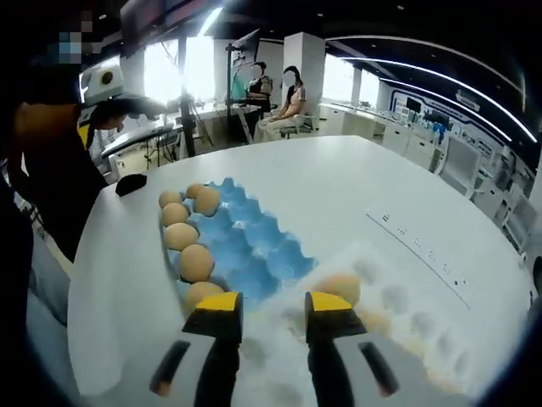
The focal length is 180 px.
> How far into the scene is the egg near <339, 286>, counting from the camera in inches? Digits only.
5.3
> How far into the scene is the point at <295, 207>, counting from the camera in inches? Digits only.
12.2
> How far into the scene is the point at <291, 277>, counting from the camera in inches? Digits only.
6.6
